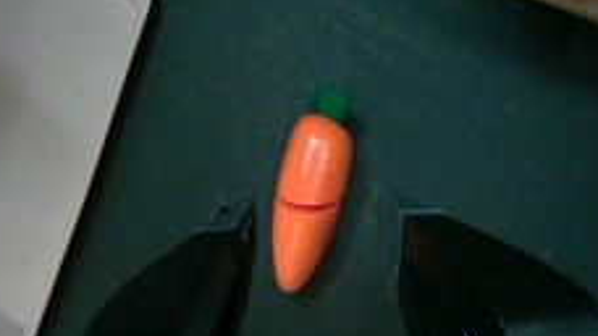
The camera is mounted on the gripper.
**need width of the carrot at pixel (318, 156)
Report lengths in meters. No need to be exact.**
Probably around 0.03 m.

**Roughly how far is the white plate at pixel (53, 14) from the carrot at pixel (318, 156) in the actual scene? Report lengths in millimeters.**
approx 225 mm

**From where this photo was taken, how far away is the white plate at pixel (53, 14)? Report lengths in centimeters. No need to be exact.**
The camera is 30 cm from the white plate at pixel (53, 14).

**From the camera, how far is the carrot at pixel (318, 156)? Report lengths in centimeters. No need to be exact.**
The carrot at pixel (318, 156) sits about 21 cm away.

